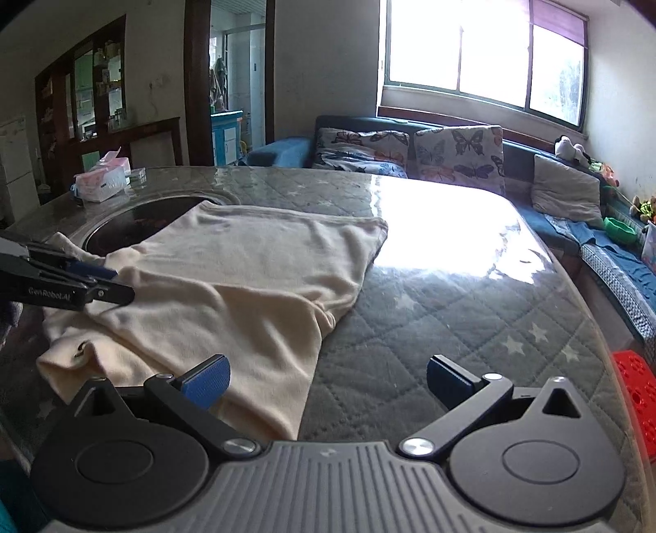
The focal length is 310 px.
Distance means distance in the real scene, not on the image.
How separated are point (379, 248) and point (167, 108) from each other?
9.036 feet

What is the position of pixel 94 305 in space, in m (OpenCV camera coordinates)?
(-0.207, 0.017, 0.210)

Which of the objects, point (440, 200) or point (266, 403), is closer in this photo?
point (266, 403)

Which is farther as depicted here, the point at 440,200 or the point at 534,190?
the point at 534,190

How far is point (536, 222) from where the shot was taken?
54.60 inches

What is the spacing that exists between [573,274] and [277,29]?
8.225ft

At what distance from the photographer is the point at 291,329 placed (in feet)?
0.654

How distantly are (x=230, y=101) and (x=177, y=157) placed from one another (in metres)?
1.961

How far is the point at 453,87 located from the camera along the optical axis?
2.138 m

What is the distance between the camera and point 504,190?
167.1cm

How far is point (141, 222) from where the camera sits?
0.413 metres

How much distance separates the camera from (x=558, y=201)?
1520 millimetres

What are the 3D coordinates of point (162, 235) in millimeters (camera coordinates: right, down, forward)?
(-215, -64, 346)

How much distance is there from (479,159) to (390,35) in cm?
154.8

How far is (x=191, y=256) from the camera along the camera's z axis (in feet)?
0.987

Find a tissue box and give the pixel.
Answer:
(101,183)

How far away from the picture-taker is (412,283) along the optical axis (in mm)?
280

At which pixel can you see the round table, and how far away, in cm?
(451, 312), 24.5 cm

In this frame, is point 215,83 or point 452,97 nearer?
point 452,97
